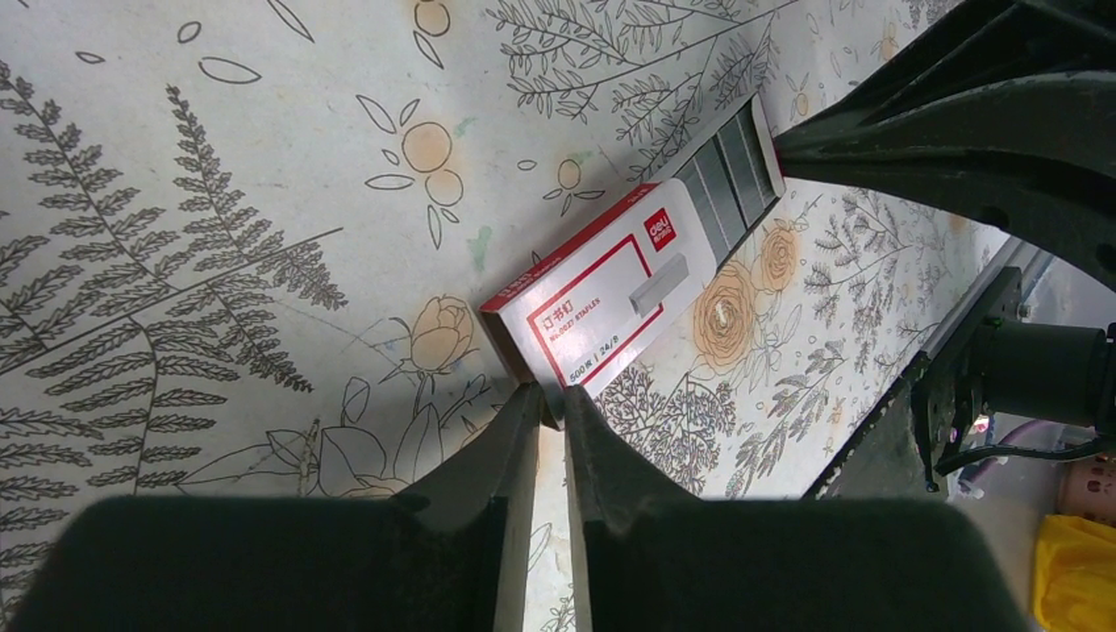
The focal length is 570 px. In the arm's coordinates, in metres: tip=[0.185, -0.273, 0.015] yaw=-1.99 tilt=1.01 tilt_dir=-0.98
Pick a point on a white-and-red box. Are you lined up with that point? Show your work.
White-and-red box: pixel (579, 315)
Going straight down, the gripper lands at: (552, 393)
Error right in the image ~ 0.006 m
Error up in the image ~ 0.020 m
Image right, in the arm's axes = (cos(yaw), sin(yaw)) = (cos(-1.99), sin(-1.99)) = (-0.407, -0.913)
Image up, in the arm's axes = (-sin(yaw), cos(yaw)) = (0.913, -0.407)
Move = error right * image right + error up * image up = 0.006 * (-0.407, -0.913) + 0.020 * (0.913, -0.407) = (0.016, -0.014) m
Goal = tip + move = (0.185, -0.273) + (0.016, -0.014) = (0.201, -0.287) m
Distance to move = sqrt(0.016**2 + (-0.014)**2) = 0.021 m
Lined up (within 0.02 m)? 0.021 >= 0.02, so no
